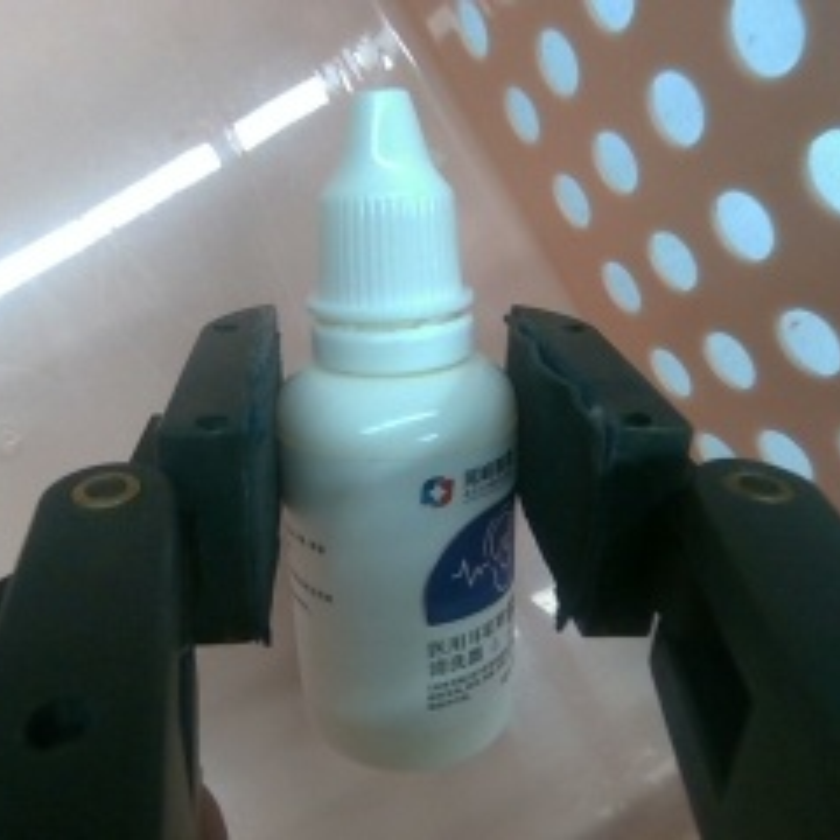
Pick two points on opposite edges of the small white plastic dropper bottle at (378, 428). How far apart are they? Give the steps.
Real size ≈ 2.8 cm
Edge pixels: (281, 428), (512, 428)
Size in pixels = 512 − 281 = 231 px
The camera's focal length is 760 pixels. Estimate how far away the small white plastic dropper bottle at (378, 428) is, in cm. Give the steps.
Depth = focal length × real size ÷ size in pixels = 760 × 2.8 ÷ 231 = 9.2 cm
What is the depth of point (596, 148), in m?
0.101
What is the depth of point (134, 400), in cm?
13.1
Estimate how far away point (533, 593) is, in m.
0.135
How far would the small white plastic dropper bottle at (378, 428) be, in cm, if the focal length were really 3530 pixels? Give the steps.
Depth = focal length × real size ÷ size in pixels = 3530 × 2.8 ÷ 231 = 42.8 cm
